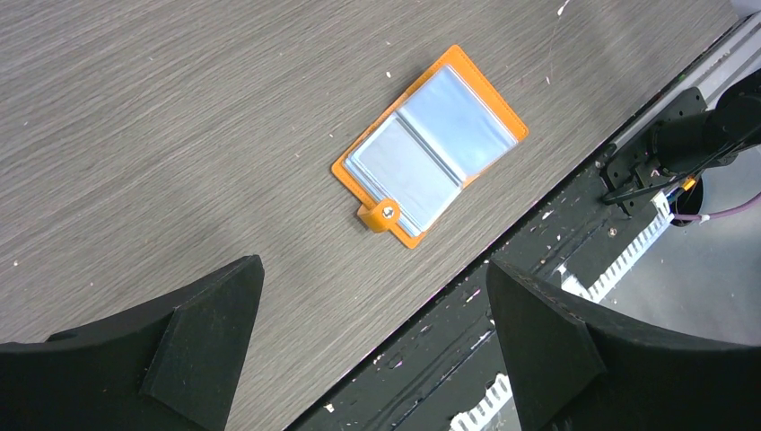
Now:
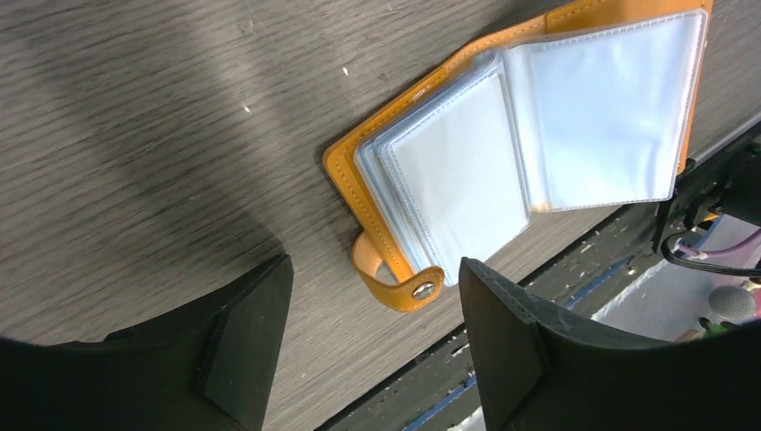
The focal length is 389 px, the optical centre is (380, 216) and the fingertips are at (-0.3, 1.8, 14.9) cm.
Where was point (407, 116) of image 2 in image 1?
[360, 144]
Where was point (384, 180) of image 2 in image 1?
[362, 175]
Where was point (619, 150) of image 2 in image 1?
[476, 133]
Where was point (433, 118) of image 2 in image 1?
[371, 142]
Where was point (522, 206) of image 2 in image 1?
[453, 183]
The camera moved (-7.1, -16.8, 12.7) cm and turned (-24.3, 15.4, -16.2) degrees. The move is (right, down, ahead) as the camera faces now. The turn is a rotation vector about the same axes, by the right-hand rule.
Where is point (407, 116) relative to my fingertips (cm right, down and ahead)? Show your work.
Match in image 1: (360, 144)
Lens distortion: small
Corrected for the turn = (360, 144) rotated by (24.3, -15.4, 16.2) degrees = (290, -83)
Shift in y = -83 - 116 = -199 px
Pixels from centre = -83 - 216 = -299 px
Depth = (focal length * move down - pixels from centre * move ahead) / shift = (389 * (-16.8) - (-299) * 12.7) / (-199) = (-6535.2 - (-3797.3)) / (-199) = -2737.9 / (-199) = 13.8 cm
Right of the camera = (x - centre x) * depth / focal length = (407 - 380) * 13.8 / 389 = 1.0 cm
Down from the camera = (y - centre y) * depth / focal length = (116 - 216) * 13.8 / 389 = -3.5 cm
Offset = (right, down, depth) - fingertips = (1.0, -3.5, 13.8) - (-0.3, 1.8, 14.9) = (1.3, -5.3, -1.1) cm
Between the fingers? no
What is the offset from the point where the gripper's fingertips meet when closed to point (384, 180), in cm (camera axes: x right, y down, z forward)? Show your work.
Match in image 1: (362, 175)
Lens distortion: small
Corrected for the turn = (362, 175) rotated by (24.3, -15.4, 16.2) degrees = (283, -39)
Shift in y = -39 - 180 = -219 px
Pixels from centre = -39 - 216 = -255 px
Depth = (focal length * move down - pixels from centre * move ahead) / shift = (389 * (-16.8) - (-255) * 12.7) / (-219) = (-6535.2 - (-3238.5)) / (-219) = -3296.7 / (-219) = 15.1 cm
Right of the camera = (x - centre x) * depth / focal length = (384 - 380) * 15.1 / 389 = 0.2 cm
Down from the camera = (y - centre y) * depth / focal length = (180 - 216) * 15.1 / 389 = -1.4 cm
Offset = (right, down, depth) - fingertips = (0.2, -1.4, 15.1) - (-0.3, 1.8, 14.9) = (0.5, -3.2, 0.2) cm
Between the fingers? no
